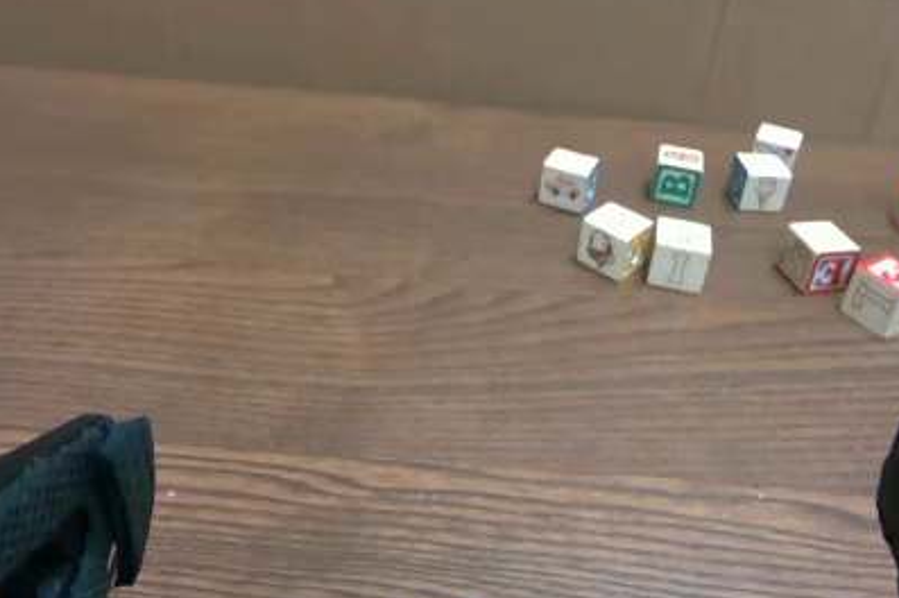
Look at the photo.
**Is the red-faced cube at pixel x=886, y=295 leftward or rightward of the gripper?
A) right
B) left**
A

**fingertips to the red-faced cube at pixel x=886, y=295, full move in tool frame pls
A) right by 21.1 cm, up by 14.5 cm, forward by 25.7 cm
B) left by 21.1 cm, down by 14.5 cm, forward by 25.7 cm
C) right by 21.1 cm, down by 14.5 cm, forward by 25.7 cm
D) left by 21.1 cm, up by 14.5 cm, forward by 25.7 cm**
C

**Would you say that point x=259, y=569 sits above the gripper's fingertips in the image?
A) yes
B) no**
B

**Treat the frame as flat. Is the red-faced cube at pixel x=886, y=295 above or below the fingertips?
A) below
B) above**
B

